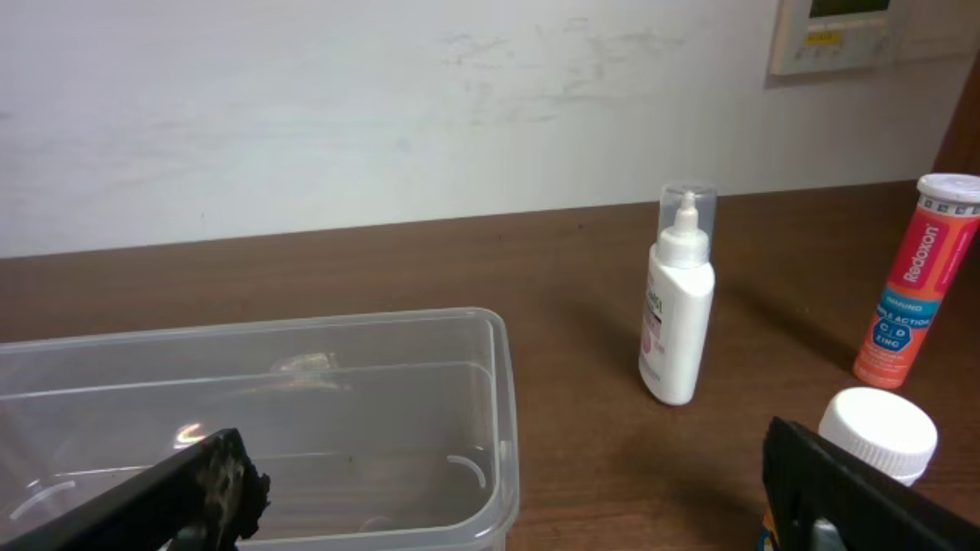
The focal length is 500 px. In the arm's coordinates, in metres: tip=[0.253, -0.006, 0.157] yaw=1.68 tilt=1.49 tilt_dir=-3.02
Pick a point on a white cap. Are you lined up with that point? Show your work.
White cap: pixel (873, 421)
Spot straight below the gripper: below the picture
Gap right in the picture: about 0.128 m
Gap up in the picture: about 0.057 m
Picture right, in the arm's axes = (cos(yaw), sin(yaw)) = (cos(1.68), sin(1.68)) = (-0.109, 0.994)
Picture up, in the arm's axes = (-sin(yaw), cos(yaw)) = (-0.994, -0.109)
Move = gap right * picture right + gap up * picture up = 0.128 * (-0.109, 0.994) + 0.057 * (-0.994, -0.109) = (-0.071, 0.121) m
New position = tip + move = (0.253, -0.006) + (-0.071, 0.121) = (0.182, 0.115) m
Distance to move = sqrt((-0.071)^2 + 0.121^2) = 0.140 m
Lined up (within 0.02 m)? 0.140 >= 0.02, so no
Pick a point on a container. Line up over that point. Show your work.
Container: pixel (940, 231)
Spot straight below the gripper: below the picture
Gap right in the picture: about 0.243 m
Gap up in the picture: about 0.182 m
Picture right, in the arm's axes = (cos(yaw), sin(yaw)) = (cos(1.68), sin(1.68)) = (-0.109, 0.994)
Picture up, in the arm's axes = (-sin(yaw), cos(yaw)) = (-0.994, -0.109)
Move = gap right * picture right + gap up * picture up = 0.243 * (-0.109, 0.994) + 0.182 * (-0.994, -0.109) = (-0.207, 0.222) m
New position = tip + move = (0.253, -0.006) + (-0.207, 0.222) = (0.046, 0.216) m
Distance to move = sqrt((-0.207)^2 + 0.222^2) = 0.304 m
Already lined up (within 0.02 m)? 0.304 >= 0.02, so no
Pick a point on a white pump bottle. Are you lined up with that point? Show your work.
White pump bottle: pixel (682, 273)
Spot straight below the gripper: below the picture
Gap right in the picture: about 0.105 m
Gap up in the picture: about 0.181 m
Picture right, in the arm's axes = (cos(yaw), sin(yaw)) = (cos(1.68), sin(1.68)) = (-0.109, 0.994)
Picture up, in the arm's axes = (-sin(yaw), cos(yaw)) = (-0.994, -0.109)
Move = gap right * picture right + gap up * picture up = 0.105 * (-0.109, 0.994) + 0.181 * (-0.994, -0.109) = (-0.191, 0.085) m
New position = tip + move = (0.253, -0.006) + (-0.191, 0.085) = (0.062, 0.079) m
Distance to move = sqrt((-0.191)^2 + 0.085^2) = 0.209 m
Lined up (within 0.02 m)? 0.209 >= 0.02, so no
